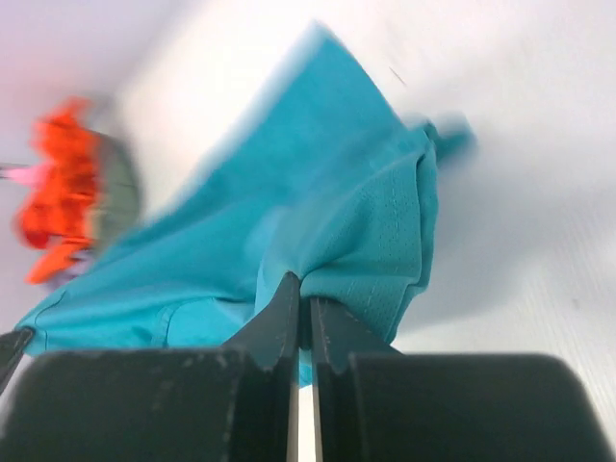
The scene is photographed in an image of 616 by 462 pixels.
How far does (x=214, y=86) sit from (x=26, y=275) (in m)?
0.63

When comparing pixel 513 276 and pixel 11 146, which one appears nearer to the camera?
pixel 513 276

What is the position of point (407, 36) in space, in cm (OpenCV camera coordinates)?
(9.4, -19.1, 36.0)

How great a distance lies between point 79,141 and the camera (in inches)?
24.52

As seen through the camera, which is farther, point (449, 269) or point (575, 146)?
point (449, 269)

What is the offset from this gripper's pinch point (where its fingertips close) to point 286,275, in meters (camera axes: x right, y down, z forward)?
(-0.007, -0.002, -0.013)

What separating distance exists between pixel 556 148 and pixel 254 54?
15.31 inches

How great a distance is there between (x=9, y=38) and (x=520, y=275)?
70.9 centimetres

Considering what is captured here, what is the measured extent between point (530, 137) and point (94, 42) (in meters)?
0.62

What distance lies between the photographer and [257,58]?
502 mm

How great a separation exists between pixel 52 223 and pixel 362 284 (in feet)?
2.32

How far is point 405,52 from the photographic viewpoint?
36.0 centimetres

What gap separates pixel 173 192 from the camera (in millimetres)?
620

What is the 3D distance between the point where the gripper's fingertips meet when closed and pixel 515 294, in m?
0.23

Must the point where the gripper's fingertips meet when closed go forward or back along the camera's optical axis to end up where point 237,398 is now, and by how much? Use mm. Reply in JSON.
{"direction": "back", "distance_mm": 117}

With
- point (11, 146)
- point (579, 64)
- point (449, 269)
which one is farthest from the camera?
point (11, 146)

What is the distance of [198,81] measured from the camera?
58.0 cm

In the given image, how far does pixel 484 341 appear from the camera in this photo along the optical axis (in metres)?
0.32

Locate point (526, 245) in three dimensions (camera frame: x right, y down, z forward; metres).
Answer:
(0.170, 0.009, 0.292)

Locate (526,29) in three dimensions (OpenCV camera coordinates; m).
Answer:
(0.169, -0.160, 0.291)

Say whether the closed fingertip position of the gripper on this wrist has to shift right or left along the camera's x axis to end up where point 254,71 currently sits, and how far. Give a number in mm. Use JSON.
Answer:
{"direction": "left", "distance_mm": 75}

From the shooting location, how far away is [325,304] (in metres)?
0.10

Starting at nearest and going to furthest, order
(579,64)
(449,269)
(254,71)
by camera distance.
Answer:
(579,64), (449,269), (254,71)

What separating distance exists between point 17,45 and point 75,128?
5.28 inches

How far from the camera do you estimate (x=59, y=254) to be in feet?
2.07

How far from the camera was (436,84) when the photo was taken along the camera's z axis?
0.34 meters

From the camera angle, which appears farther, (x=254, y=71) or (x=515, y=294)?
(x=254, y=71)
